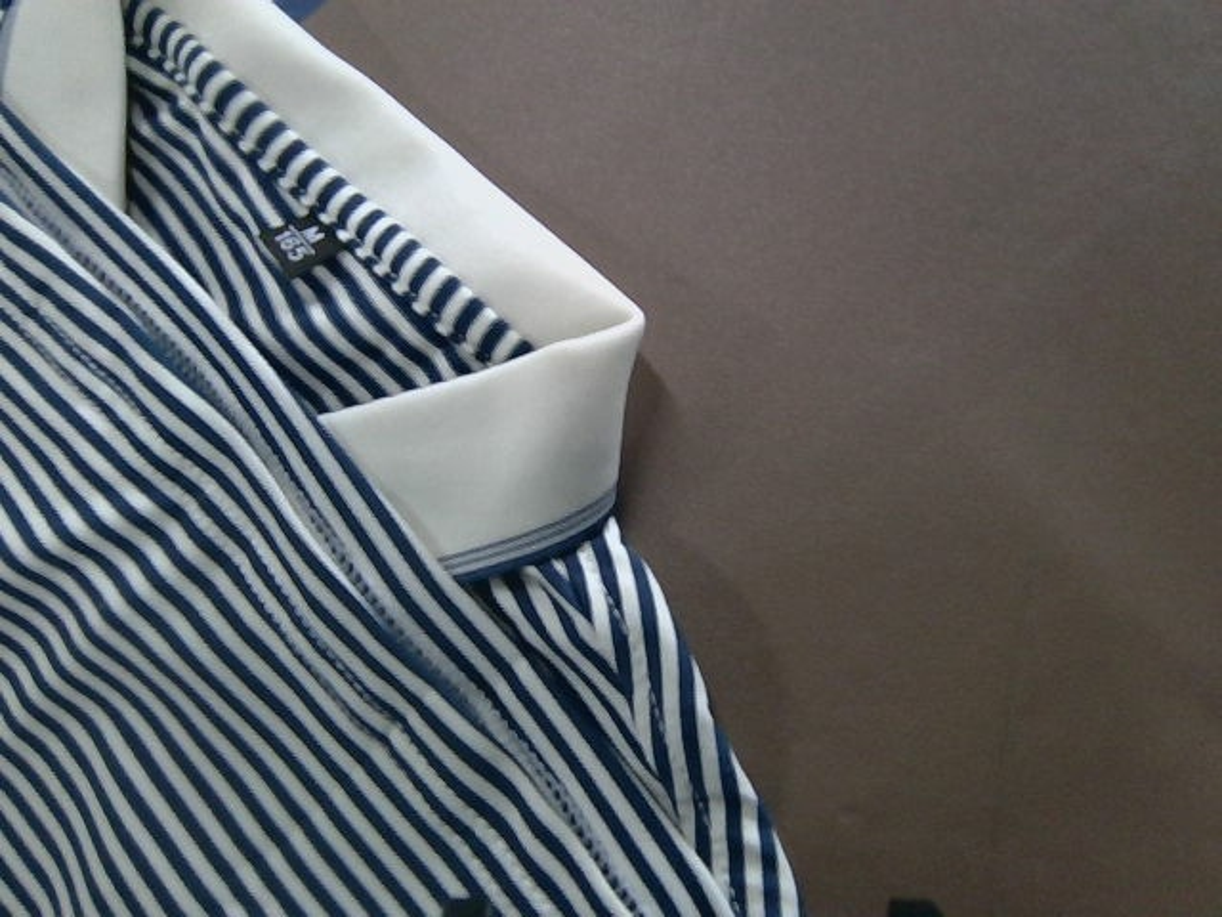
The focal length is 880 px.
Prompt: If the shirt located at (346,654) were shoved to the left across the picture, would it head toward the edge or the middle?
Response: The edge

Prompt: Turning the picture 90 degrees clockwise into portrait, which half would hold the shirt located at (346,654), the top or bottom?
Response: Top

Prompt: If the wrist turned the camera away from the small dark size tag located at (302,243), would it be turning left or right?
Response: Right

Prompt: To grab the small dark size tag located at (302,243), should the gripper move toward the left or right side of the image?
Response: Left

